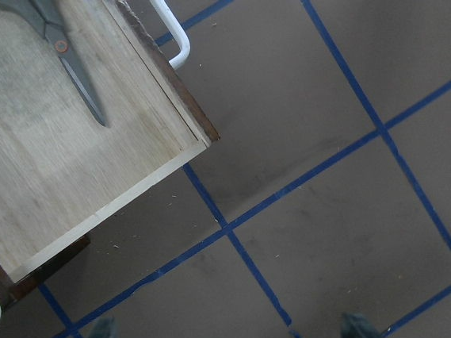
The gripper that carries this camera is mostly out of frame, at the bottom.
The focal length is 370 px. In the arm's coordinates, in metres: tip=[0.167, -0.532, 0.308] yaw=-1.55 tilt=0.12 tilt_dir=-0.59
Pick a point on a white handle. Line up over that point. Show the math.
White handle: pixel (166, 15)
Going straight down, the gripper lands at: (194, 235)
Error right in the picture: about -0.027 m
Error up in the picture: about 0.211 m
Picture right, in the arm's axes = (cos(yaw), sin(yaw)) = (cos(-1.55), sin(-1.55)) = (0.021, -1.000)
Picture up, in the arm's axes = (-sin(yaw), cos(yaw)) = (1.000, 0.021)
Move = error right * picture right + error up * picture up = -0.027 * (0.021, -1.000) + 0.211 * (1.000, 0.021) = (0.210, 0.031) m
Goal = tip + move = (0.167, -0.532) + (0.210, 0.031) = (0.377, -0.501) m
Distance to move = sqrt(0.210^2 + 0.031^2) = 0.212 m
Lined up before the move (within 0.02 m)? 0.212 >= 0.02, so no
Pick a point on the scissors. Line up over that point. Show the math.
Scissors: pixel (41, 13)
Going straight down, the gripper lands at: (194, 235)
Error right in the picture: about -0.138 m
Error up in the picture: about 0.220 m
Picture right, in the arm's axes = (cos(yaw), sin(yaw)) = (cos(-1.55), sin(-1.55)) = (0.021, -1.000)
Picture up, in the arm's axes = (-sin(yaw), cos(yaw)) = (1.000, 0.021)
Move = error right * picture right + error up * picture up = -0.138 * (0.021, -1.000) + 0.220 * (1.000, 0.021) = (0.217, 0.143) m
Goal = tip + move = (0.167, -0.532) + (0.217, 0.143) = (0.384, -0.389) m
Distance to move = sqrt(0.217^2 + 0.143^2) = 0.260 m
Lined up before the move (within 0.02 m)? 0.260 >= 0.02, so no
